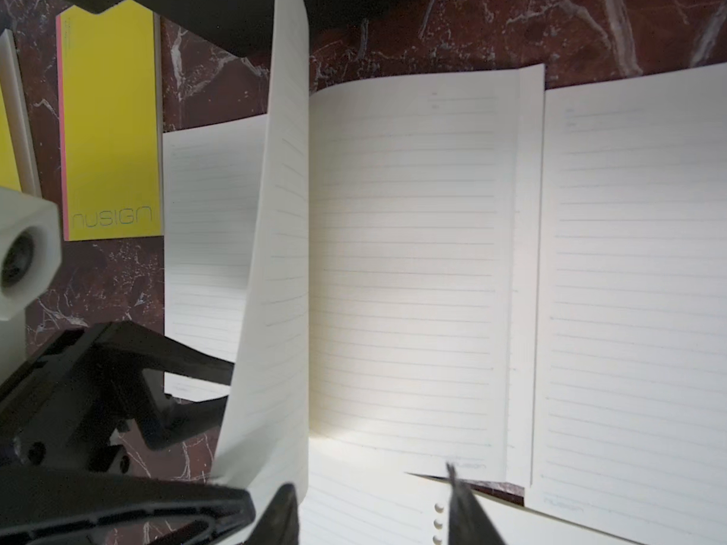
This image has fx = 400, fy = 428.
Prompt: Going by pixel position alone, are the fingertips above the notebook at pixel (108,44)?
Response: no

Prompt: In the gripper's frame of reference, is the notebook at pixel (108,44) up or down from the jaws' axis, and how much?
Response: 10.1 centimetres up

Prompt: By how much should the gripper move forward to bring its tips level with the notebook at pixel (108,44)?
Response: about 35.9 centimetres

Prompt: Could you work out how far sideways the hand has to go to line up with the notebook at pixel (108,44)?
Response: 24.8 centimetres left

